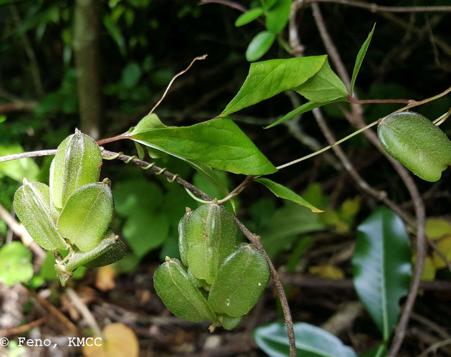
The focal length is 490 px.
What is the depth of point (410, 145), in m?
0.167
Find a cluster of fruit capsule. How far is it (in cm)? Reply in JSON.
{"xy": [72, 208], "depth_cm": 16.3}
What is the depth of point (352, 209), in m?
0.394
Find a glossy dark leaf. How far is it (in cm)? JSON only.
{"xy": [382, 266], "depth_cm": 28.5}
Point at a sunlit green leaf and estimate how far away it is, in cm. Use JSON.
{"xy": [361, 59], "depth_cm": 17.3}
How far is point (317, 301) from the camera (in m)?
0.377
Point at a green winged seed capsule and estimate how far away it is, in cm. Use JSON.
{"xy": [209, 239], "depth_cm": 17.1}
